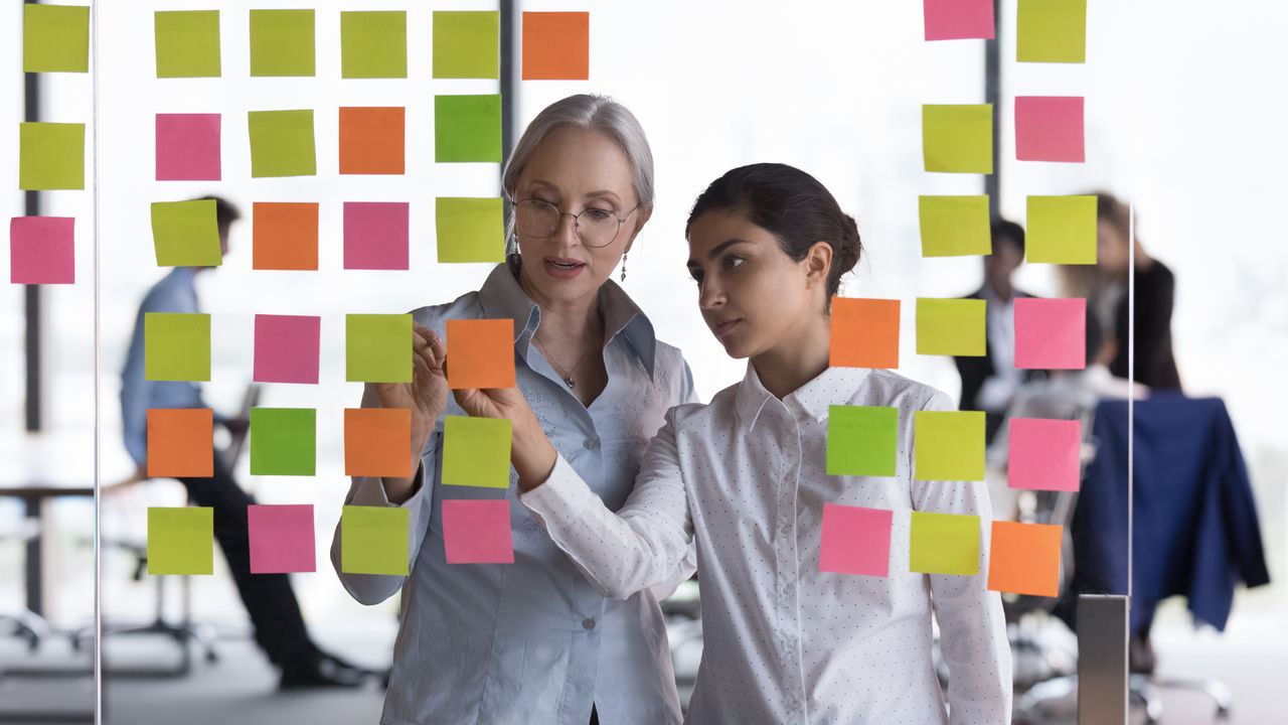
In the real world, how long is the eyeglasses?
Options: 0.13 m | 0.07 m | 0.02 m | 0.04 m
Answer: 0.13 m
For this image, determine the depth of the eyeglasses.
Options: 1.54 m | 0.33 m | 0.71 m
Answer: 1.54 m
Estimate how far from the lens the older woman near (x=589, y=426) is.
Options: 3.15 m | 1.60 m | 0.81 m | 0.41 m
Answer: 1.60 m
